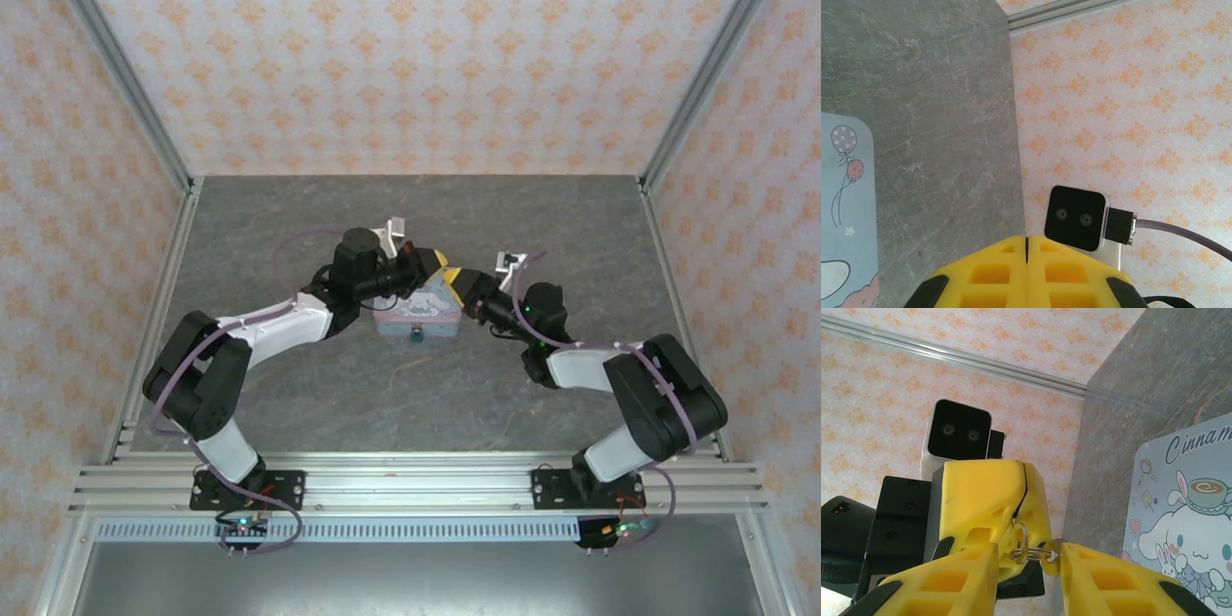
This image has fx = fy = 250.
- Please tell me how far I should go up or down in the gripper's frame to center on the tin at <1052, 563>. [mm]
- The tin at <1052, 563> is 10 mm down.
- How far is the tin at <1052, 563> laterally from where the fingertips are? [mm]
- For the tin at <1052, 563>: 9 mm to the right.
